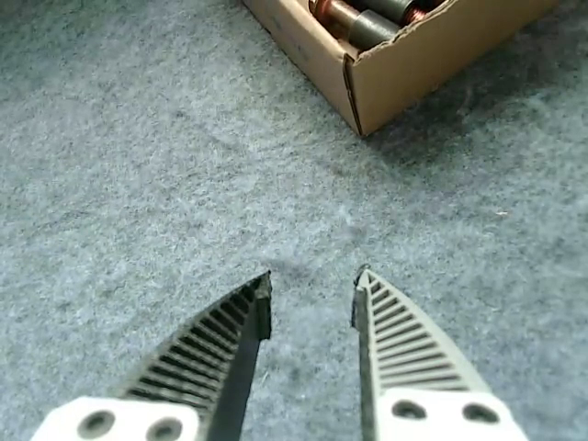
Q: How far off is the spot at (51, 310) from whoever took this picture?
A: The camera is 202 millimetres from the spot at (51, 310).
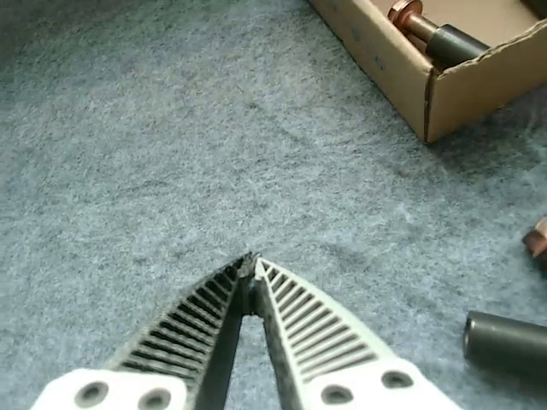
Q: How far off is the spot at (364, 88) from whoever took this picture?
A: The camera is 215 millimetres from the spot at (364, 88).
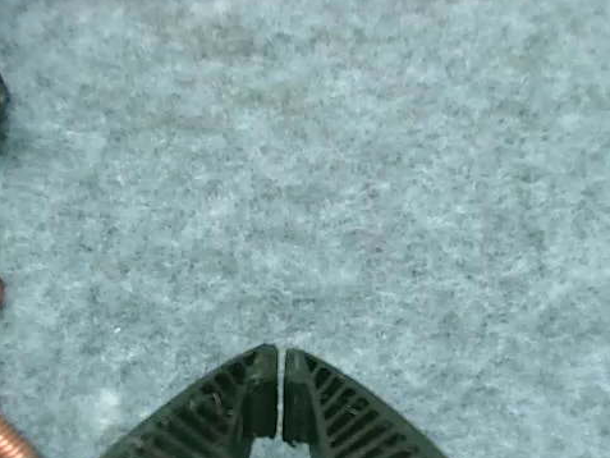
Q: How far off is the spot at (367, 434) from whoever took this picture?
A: The camera is 96 millimetres from the spot at (367, 434).
